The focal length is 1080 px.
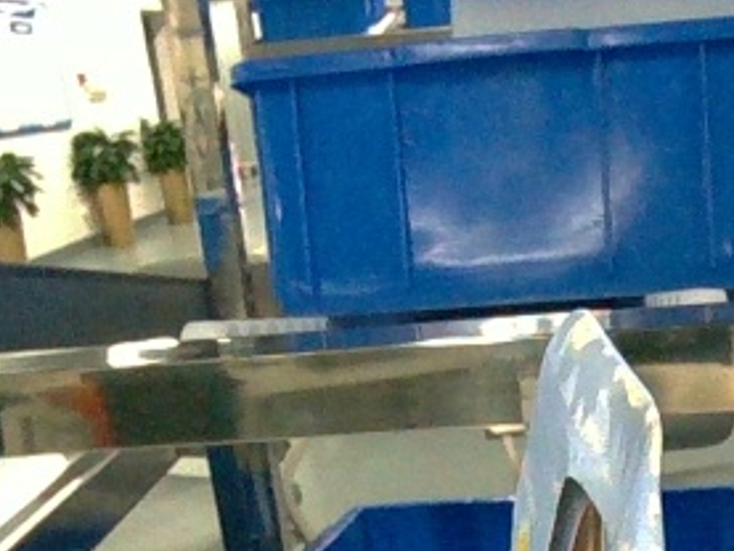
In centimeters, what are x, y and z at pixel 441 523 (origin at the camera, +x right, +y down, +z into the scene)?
(8.6, 28.7, 121.2)

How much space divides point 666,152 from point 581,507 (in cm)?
60.1

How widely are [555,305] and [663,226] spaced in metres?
0.090

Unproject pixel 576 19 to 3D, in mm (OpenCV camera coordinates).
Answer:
(142, -171, 730)

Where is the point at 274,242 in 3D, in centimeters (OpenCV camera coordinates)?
(-6.0, -2.1, 74.8)

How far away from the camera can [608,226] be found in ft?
2.284

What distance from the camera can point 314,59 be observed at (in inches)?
28.53

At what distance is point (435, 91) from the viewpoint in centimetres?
71.5

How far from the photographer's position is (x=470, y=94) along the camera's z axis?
0.710 metres

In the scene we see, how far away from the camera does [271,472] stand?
48.36 inches

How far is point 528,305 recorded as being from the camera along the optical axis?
0.725 meters

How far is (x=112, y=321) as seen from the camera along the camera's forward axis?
0.946 meters

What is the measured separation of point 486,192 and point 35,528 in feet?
1.386

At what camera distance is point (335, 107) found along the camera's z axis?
0.728 meters

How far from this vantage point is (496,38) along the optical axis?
70.1cm
